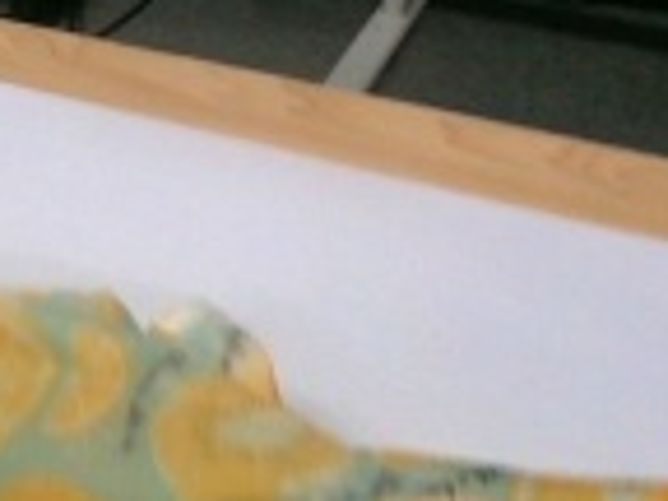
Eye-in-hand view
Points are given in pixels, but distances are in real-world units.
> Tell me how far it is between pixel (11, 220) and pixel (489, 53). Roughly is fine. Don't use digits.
One thousand four hundred seventy-three millimetres.
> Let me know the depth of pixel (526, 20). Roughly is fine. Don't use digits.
One thousand eight hundred fifty-seven millimetres.
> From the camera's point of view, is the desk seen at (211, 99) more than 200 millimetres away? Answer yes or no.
Yes.
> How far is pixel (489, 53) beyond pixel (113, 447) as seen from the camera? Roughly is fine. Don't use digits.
One thousand five hundred thirty-one millimetres.
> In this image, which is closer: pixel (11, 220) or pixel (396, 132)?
Pixel (11, 220).
